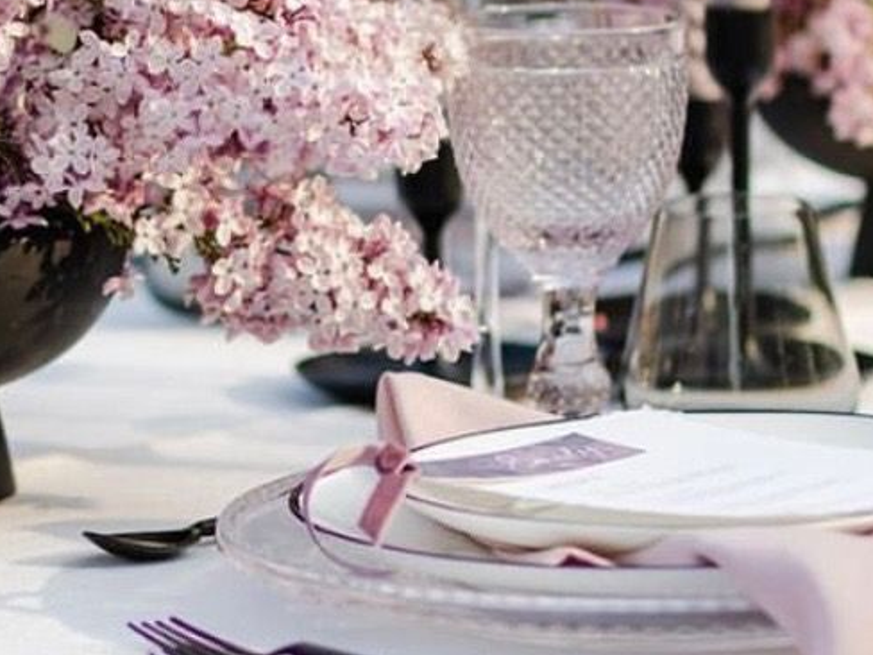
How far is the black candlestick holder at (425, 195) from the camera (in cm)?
297.3
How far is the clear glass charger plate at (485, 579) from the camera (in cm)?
255.8
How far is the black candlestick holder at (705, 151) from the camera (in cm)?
303.1
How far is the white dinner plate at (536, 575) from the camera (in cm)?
258.5
